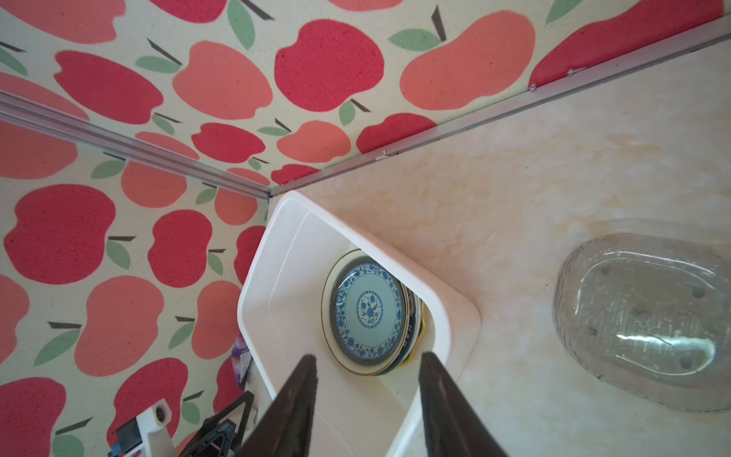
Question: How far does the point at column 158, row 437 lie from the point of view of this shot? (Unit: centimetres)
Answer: 33.4 cm

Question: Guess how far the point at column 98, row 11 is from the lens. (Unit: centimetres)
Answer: 33.4 cm

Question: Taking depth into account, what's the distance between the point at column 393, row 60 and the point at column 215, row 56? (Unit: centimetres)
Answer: 27.0 cm

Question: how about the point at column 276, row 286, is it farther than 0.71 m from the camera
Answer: No

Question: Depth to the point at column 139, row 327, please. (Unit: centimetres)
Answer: 59.3 cm

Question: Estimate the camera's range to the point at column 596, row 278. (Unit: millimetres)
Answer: 299 mm

